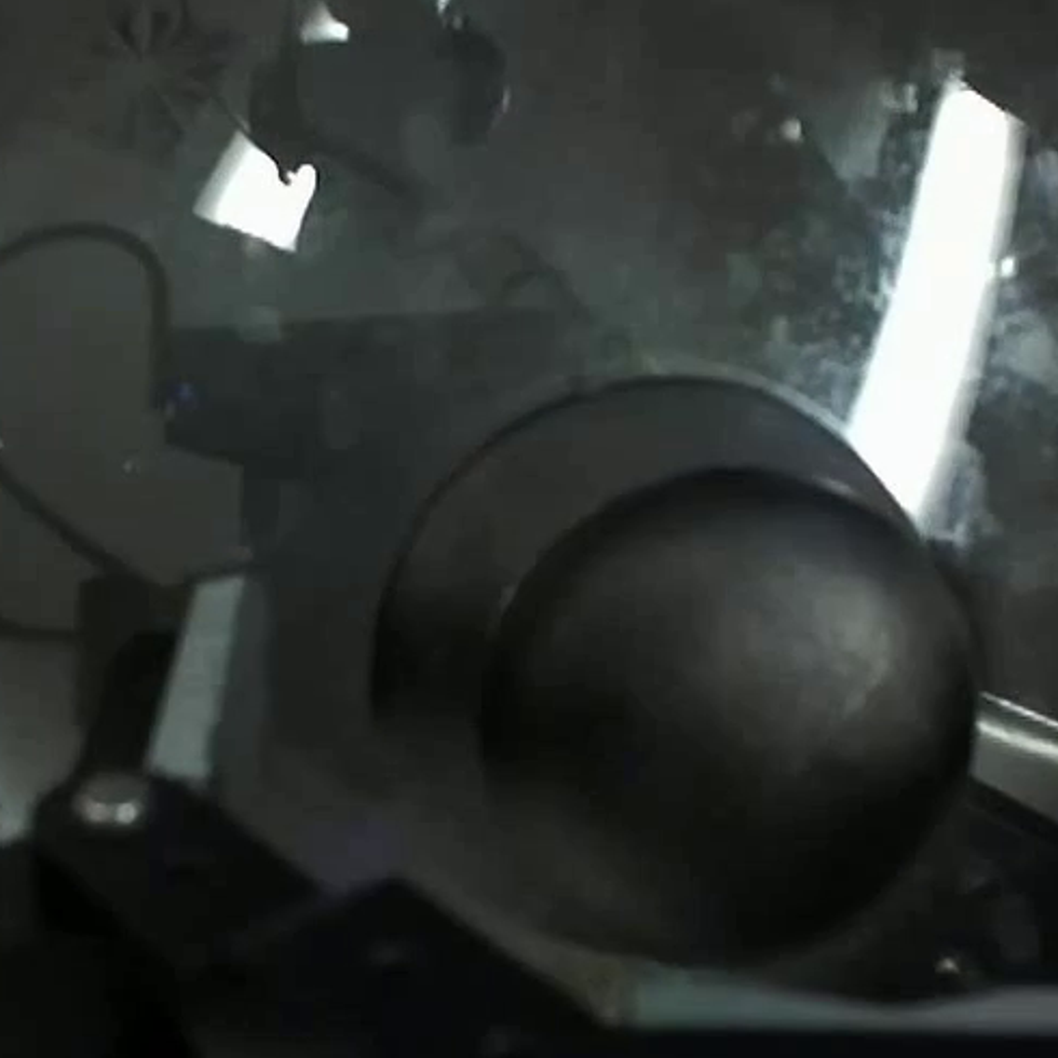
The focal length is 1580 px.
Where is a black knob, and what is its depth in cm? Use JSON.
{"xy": [733, 689], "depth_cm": 14.0}
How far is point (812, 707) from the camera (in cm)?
13.9
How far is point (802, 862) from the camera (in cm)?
14.1
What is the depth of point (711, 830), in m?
0.140
